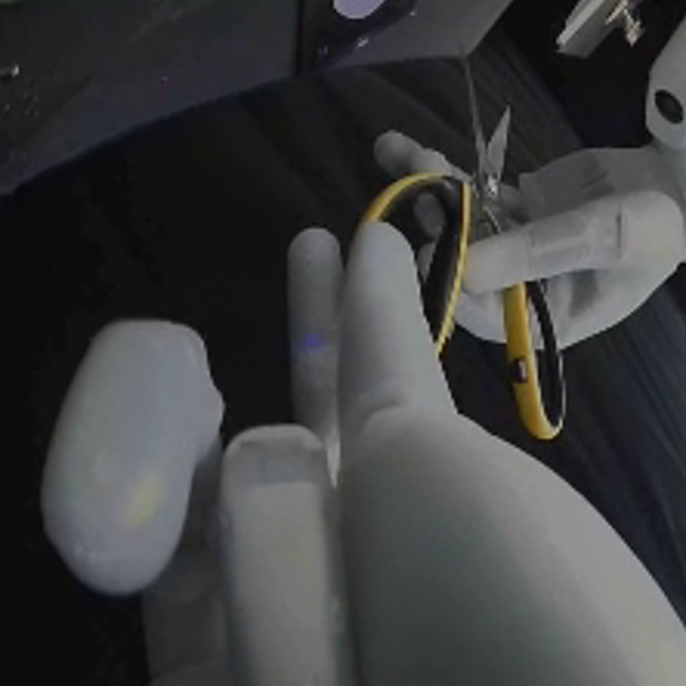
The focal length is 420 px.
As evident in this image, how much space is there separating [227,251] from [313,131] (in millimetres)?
338

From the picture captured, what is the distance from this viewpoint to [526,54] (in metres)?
2.11

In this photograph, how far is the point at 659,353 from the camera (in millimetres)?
1454

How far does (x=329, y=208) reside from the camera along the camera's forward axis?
0.76m

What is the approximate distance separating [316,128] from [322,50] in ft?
1.89

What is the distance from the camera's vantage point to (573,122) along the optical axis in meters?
2.10

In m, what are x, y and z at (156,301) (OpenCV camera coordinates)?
(-0.242, -0.046, 0.524)

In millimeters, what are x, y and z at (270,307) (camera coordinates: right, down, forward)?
(-106, -42, 613)

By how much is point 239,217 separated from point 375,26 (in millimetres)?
381

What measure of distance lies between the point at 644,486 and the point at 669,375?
743 millimetres

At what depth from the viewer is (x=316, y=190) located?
765 millimetres

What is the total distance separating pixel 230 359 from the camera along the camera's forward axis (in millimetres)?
550

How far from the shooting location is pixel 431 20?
1.293 ft

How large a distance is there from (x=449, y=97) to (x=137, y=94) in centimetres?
129.1

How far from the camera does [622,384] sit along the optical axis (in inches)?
44.47

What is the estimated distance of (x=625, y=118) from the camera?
6.280ft

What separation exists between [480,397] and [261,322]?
43.6 centimetres

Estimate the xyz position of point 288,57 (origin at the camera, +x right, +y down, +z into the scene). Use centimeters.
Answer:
(-4.6, -16.1, 27.8)
